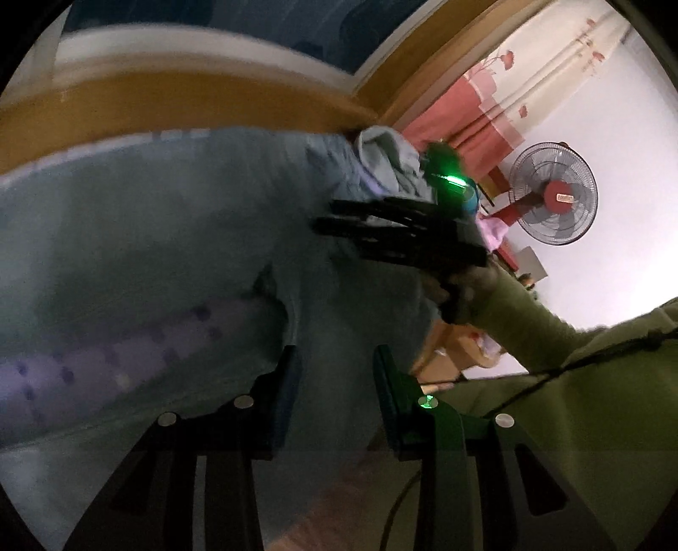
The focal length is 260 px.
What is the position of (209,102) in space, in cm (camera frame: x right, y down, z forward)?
(-16.8, -23.8, 24.7)

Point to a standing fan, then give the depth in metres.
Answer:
(553, 193), 0.679 metres

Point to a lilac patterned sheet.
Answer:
(85, 360)

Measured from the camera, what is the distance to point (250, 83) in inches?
10.96

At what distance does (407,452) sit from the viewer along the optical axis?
0.209 ft

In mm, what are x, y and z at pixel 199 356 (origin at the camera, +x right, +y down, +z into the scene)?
(-99, 51, 162)

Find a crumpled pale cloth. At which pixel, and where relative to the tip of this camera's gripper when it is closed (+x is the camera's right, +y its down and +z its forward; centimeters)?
(390, 157), offset (11.1, -30.5, 36.7)

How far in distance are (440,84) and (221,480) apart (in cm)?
72.7

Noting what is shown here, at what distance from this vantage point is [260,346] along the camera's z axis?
19.3 cm

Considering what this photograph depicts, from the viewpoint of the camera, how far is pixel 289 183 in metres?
0.31

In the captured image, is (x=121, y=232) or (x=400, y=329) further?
(x=400, y=329)

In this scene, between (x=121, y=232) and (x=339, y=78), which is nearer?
(x=121, y=232)

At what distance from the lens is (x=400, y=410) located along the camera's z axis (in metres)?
0.07

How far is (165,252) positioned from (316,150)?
29.8 centimetres

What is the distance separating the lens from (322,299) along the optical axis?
9.88 inches

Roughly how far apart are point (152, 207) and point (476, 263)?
11.60 inches

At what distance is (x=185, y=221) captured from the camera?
205mm

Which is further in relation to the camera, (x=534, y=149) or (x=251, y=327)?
(x=534, y=149)

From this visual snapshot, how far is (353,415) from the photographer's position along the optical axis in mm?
206

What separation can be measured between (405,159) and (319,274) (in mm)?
385

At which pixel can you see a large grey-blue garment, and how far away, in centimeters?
[170,237], 18.9 centimeters
